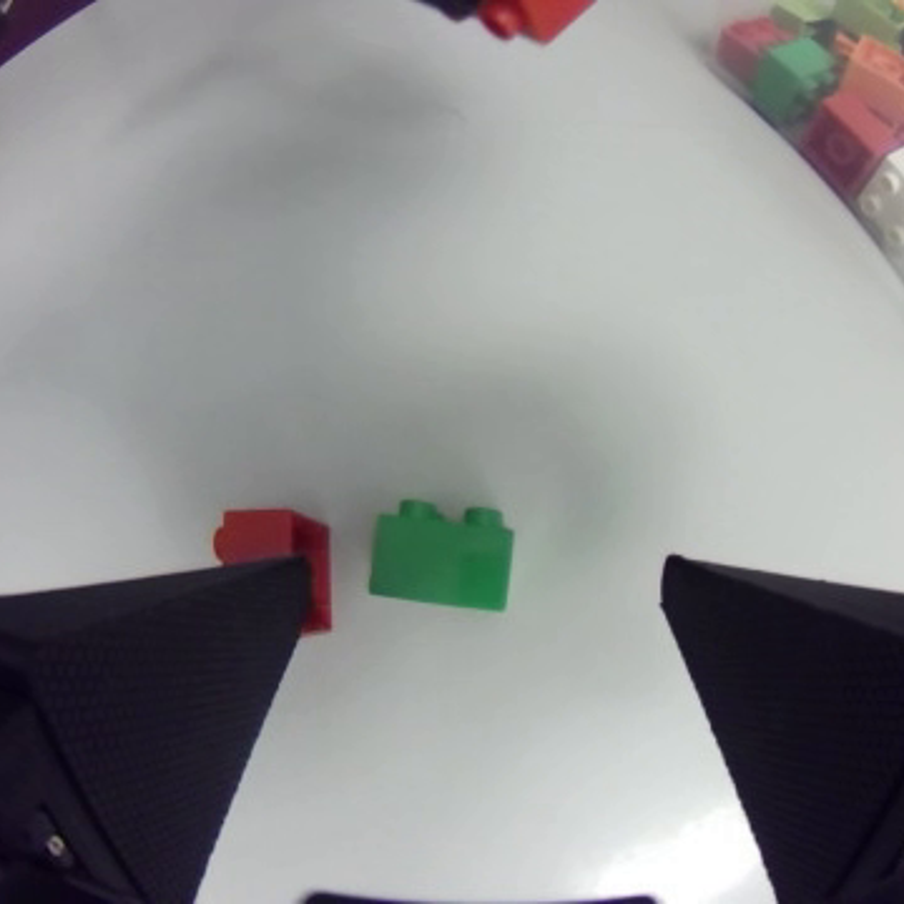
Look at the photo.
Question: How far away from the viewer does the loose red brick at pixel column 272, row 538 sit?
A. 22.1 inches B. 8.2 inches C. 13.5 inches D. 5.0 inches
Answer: D

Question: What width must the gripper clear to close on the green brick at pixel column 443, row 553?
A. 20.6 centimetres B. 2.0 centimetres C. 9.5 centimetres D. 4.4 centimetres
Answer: B

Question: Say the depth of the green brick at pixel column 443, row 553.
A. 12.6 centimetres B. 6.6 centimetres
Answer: A

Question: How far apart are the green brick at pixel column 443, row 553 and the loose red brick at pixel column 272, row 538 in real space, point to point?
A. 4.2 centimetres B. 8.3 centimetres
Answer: A

